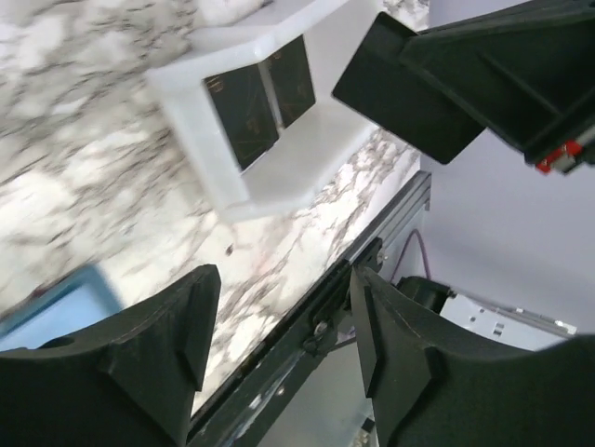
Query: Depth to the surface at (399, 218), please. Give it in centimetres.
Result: 65.9 cm
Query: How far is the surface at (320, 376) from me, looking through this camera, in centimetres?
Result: 58.1 cm
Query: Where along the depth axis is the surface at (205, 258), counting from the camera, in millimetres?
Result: 315 mm
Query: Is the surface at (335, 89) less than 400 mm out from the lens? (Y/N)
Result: Y
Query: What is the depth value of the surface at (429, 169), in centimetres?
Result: 71.5 cm
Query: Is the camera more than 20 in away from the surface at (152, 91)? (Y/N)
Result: N
